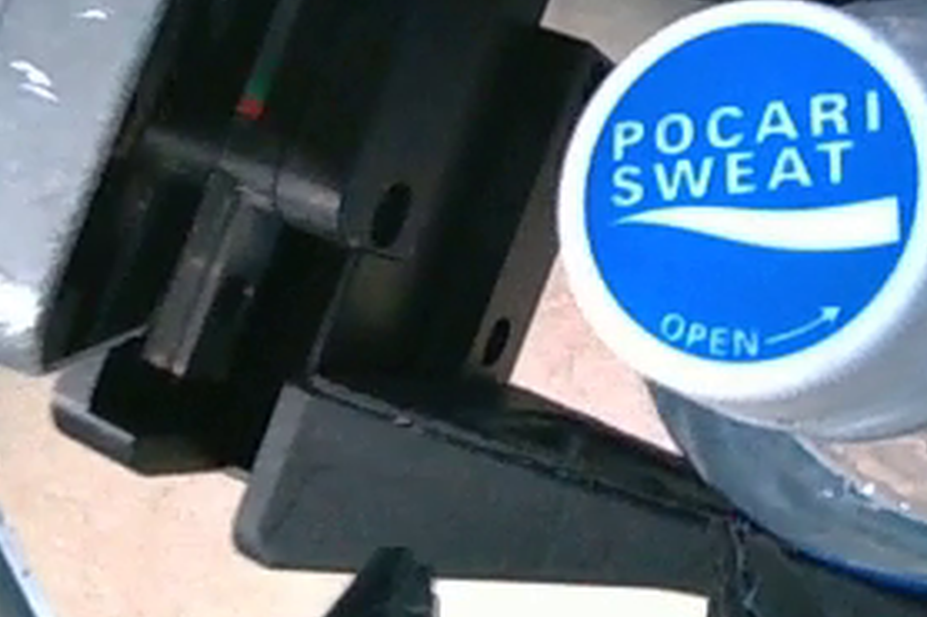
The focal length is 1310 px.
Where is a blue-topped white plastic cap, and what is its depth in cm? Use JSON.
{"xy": [791, 225], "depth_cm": 9.1}
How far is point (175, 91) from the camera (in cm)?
9.4
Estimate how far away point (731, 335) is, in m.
0.09
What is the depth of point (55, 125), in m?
0.09
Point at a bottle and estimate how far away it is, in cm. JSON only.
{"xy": [918, 255], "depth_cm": 8.7}
